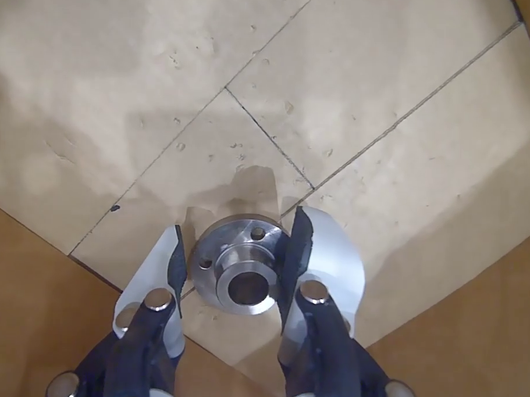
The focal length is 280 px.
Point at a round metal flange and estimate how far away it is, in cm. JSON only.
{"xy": [234, 258], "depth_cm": 12.2}
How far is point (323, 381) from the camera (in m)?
0.065
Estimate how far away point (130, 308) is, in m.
0.088
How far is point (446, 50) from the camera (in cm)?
10.7
